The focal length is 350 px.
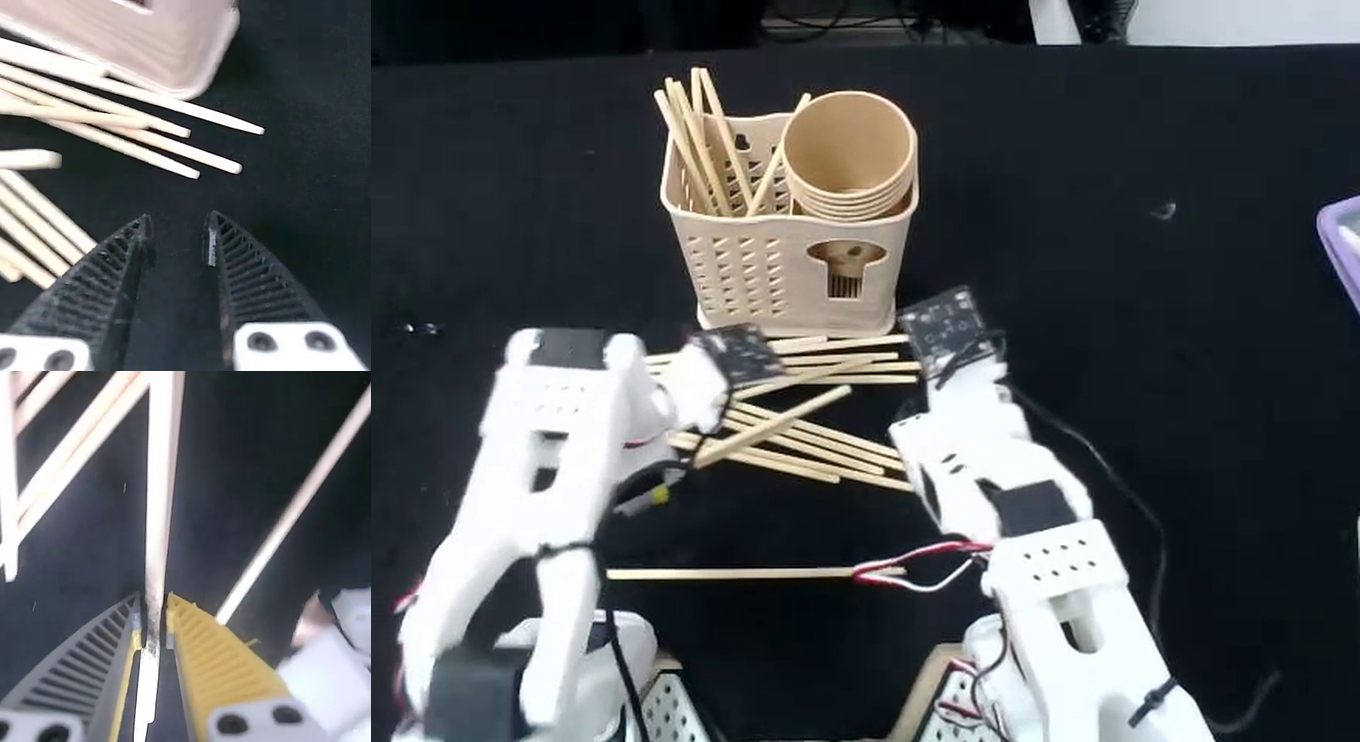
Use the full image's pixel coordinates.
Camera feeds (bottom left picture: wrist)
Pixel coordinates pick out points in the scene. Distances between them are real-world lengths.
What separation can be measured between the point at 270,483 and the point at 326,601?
8.1 centimetres

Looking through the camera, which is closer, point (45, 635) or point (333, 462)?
point (333, 462)

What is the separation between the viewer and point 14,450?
145 millimetres

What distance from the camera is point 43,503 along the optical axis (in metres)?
0.157

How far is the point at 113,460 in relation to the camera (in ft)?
0.496

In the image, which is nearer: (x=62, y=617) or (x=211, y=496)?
(x=211, y=496)

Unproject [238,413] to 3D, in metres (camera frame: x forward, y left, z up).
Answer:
(0.147, -0.022, 0.060)

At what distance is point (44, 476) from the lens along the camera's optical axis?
0.497ft

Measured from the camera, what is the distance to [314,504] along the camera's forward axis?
6.66 inches

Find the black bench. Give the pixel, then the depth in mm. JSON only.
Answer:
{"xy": [254, 441], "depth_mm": 153}

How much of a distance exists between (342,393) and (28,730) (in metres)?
0.159

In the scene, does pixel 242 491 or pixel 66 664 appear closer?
pixel 66 664

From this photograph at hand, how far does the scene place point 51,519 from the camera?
161 mm

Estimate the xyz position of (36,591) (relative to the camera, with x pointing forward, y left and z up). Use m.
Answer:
(0.178, 0.075, -0.018)

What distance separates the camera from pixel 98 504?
0.525 feet

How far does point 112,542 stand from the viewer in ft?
0.557

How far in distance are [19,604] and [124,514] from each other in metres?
0.074

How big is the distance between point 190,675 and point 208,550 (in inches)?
3.56
